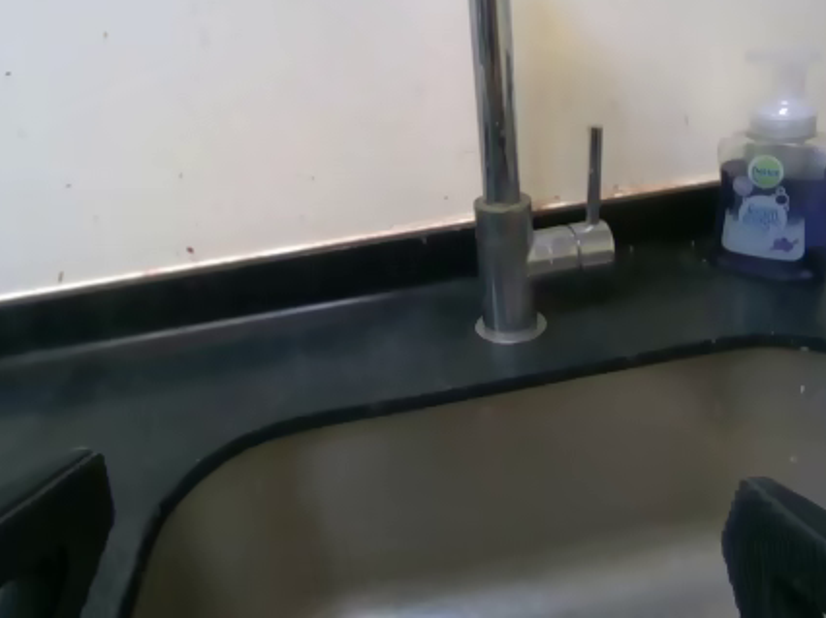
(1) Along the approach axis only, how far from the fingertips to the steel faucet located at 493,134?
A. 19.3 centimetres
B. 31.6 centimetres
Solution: B.
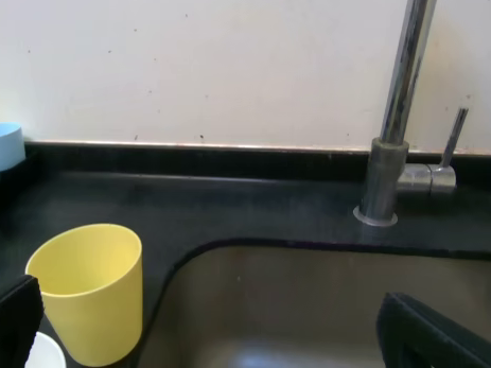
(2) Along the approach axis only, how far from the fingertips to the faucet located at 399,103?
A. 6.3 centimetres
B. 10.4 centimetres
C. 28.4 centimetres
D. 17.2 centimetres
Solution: C.
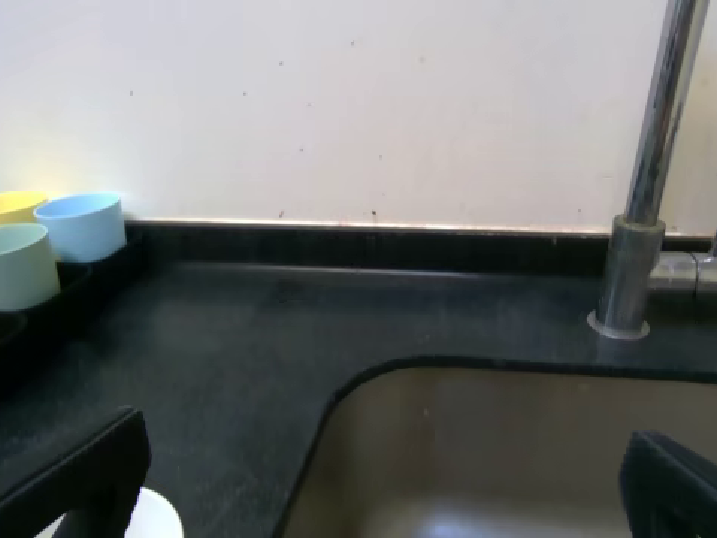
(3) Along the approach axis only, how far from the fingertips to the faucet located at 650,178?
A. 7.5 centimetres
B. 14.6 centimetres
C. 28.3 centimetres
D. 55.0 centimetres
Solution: C.
